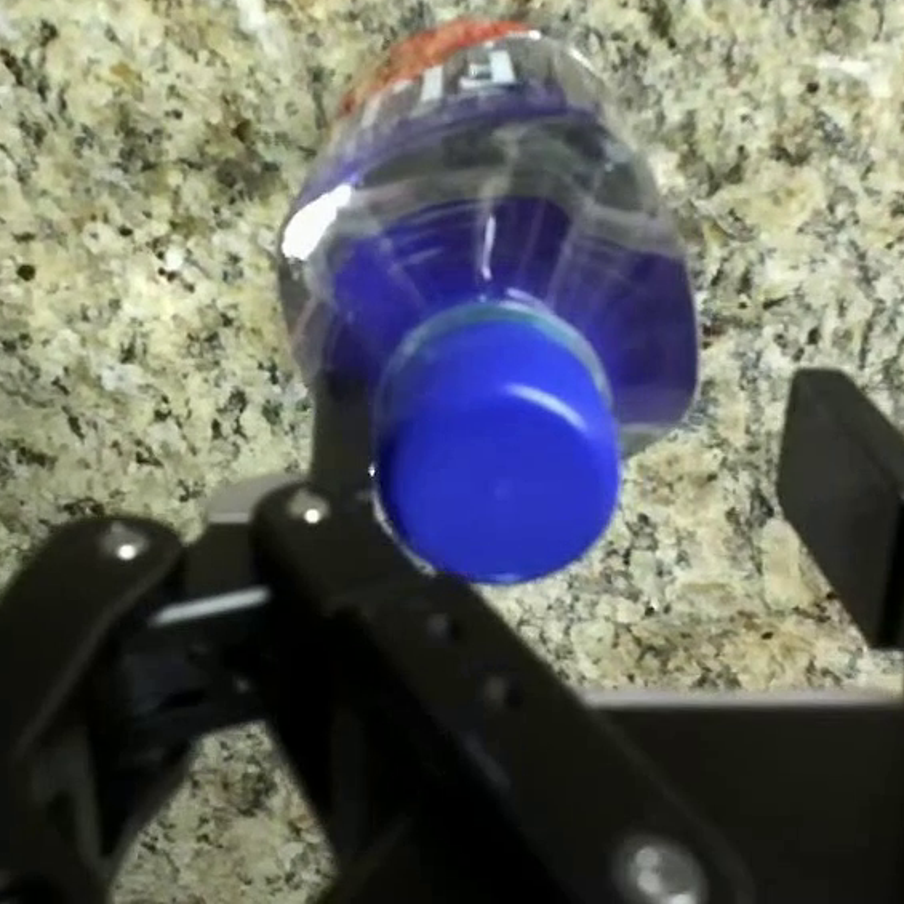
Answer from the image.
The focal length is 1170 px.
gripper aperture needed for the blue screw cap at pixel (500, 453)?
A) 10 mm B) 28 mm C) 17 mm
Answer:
B) 28 mm
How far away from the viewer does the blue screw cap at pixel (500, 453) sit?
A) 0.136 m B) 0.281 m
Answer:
A) 0.136 m
